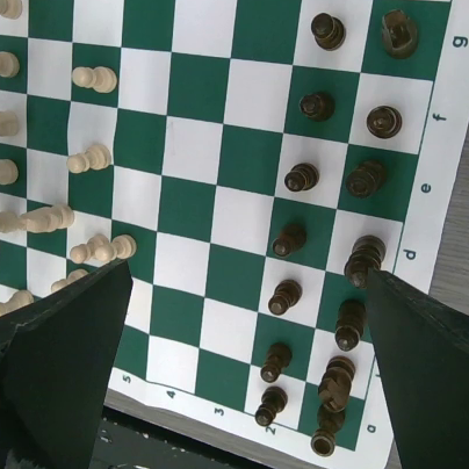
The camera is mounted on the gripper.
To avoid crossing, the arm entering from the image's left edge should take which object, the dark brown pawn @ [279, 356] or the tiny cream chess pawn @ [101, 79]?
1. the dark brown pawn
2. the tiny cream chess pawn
2
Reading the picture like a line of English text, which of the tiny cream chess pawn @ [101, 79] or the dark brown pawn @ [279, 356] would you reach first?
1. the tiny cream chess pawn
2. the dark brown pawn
1
